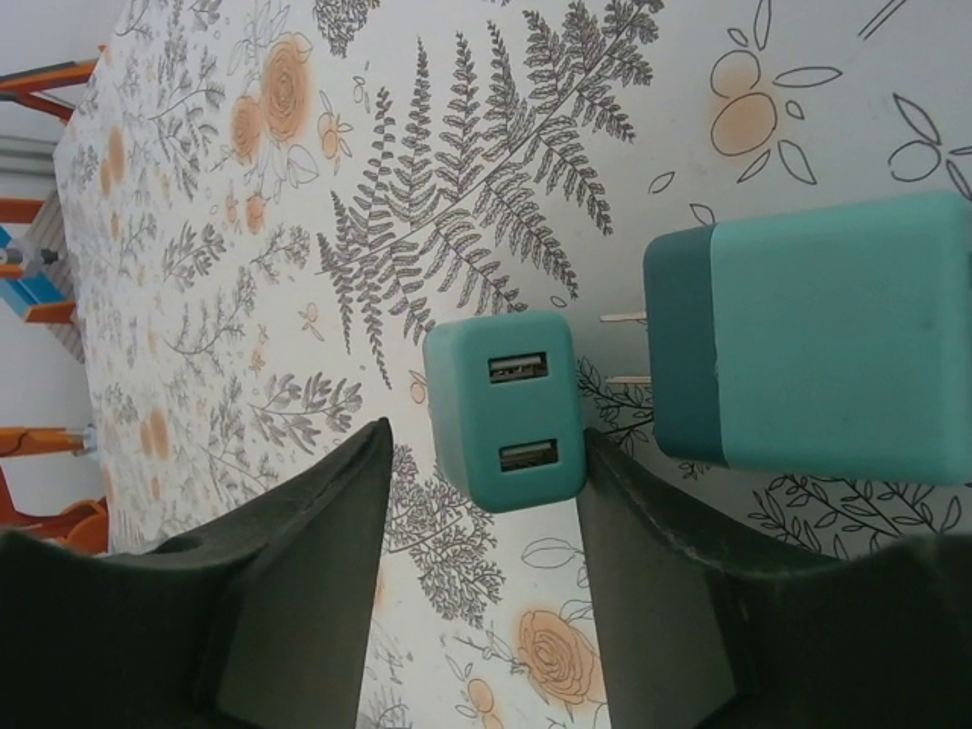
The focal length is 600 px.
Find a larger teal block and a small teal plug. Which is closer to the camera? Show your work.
Larger teal block: pixel (828, 342), depth ≈ 8.5 cm
Small teal plug: pixel (504, 412), depth ≈ 12.2 cm
Compare the depths: 8.5 < 12.2
Answer: larger teal block
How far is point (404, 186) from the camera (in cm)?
19.3
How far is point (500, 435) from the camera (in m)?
0.123
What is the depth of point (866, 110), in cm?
10.1
